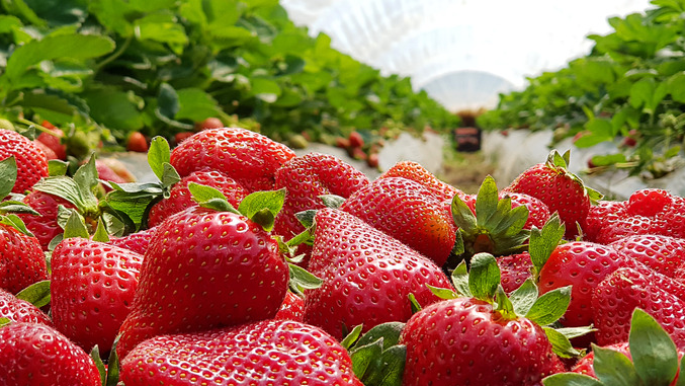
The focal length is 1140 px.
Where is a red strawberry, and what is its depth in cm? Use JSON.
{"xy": [204, 276], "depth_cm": 28.6}
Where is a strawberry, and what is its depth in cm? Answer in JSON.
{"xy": [477, 361], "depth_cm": 26.7}
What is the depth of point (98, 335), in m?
0.311
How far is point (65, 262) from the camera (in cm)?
32.0
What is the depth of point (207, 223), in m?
0.287
